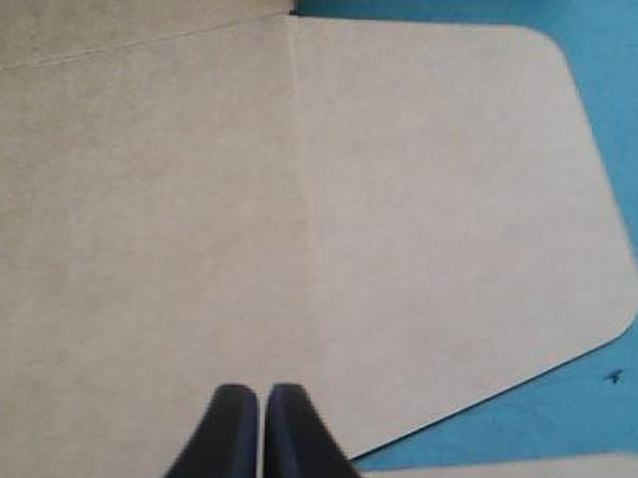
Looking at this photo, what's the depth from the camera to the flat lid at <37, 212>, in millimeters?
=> About 277 millimeters from the camera.
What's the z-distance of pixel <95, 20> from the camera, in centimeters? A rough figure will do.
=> It's 32 centimeters away.
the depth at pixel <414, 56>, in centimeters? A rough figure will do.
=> The camera is 30 centimeters from pixel <414, 56>.
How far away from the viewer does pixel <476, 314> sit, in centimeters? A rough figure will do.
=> It's 25 centimeters away.
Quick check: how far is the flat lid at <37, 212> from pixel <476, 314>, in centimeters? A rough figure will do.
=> Looks like 16 centimeters.
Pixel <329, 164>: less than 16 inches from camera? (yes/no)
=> yes
